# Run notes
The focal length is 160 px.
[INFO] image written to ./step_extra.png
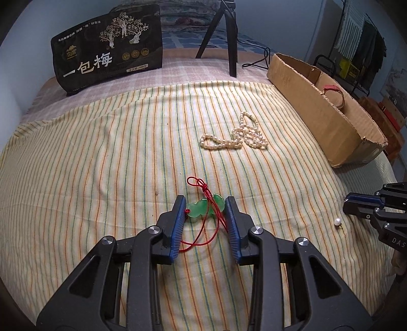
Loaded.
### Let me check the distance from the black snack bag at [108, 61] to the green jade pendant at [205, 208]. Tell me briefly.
I'd say 315 millimeters.

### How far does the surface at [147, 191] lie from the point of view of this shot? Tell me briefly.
Estimated at 127 millimeters.

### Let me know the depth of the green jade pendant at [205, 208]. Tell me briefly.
Depth: 120 millimeters.

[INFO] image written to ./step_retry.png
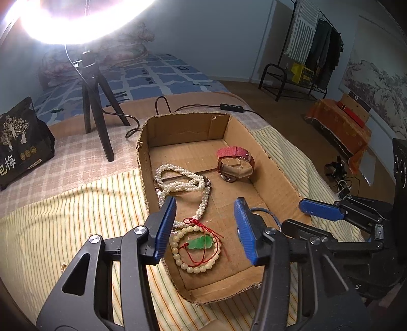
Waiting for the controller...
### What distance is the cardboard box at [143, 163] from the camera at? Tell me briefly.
188 millimeters or so.

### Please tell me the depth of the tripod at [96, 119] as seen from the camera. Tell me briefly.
It's 221 millimeters away.

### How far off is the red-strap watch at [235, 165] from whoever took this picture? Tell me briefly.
It's roughly 277 millimeters from the lens.

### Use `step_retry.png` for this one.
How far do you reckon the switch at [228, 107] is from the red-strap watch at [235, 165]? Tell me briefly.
I get 224 millimeters.

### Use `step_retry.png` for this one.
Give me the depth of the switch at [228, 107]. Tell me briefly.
Looks like 431 millimeters.

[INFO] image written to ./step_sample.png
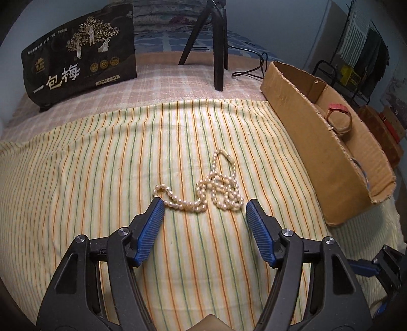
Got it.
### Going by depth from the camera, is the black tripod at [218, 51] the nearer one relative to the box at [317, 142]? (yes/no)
no

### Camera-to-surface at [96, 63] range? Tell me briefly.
Depth: 180 millimeters.

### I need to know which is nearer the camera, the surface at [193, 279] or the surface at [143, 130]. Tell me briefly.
Pretty sure it's the surface at [193, 279].

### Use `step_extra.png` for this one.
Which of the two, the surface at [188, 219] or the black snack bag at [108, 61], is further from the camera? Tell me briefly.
Probably the black snack bag at [108, 61].

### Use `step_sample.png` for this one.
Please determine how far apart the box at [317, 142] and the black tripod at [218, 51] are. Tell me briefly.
Approximately 207 millimeters.

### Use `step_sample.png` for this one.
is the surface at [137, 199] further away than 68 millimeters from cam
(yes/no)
yes

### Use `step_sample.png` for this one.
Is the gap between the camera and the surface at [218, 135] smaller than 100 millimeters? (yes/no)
no

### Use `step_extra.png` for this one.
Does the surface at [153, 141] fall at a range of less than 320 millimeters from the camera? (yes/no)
yes

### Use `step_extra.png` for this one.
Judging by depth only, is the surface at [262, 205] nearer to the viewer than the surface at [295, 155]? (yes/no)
yes

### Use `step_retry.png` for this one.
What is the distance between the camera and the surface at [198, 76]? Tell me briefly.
702 millimeters or so.

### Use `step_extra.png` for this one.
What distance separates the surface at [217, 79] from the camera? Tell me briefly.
The camera is 258 millimeters from the surface at [217, 79].

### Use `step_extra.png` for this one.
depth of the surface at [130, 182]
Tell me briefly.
Around 129 millimeters.

